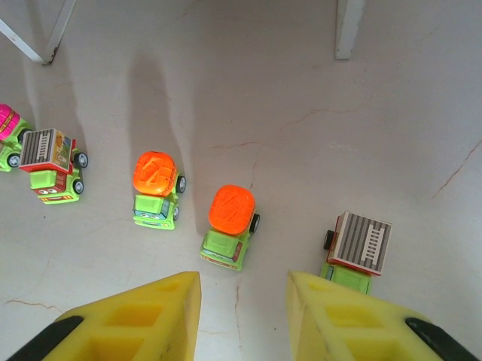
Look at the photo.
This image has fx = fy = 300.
### Is it true that the orange-topped car at pixel (x=233, y=218) is within 50 mm of the gripper's pointing axis? True or false?
true

### which way does the orange-topped car at pixel (x=233, y=218) need to move to get to the white shelf leg at pixel (x=343, y=22)? left or right?
right

### with the orange-topped car at pixel (x=233, y=218) as reference, is the white shelf leg at pixel (x=343, y=22) up or down in the image
up

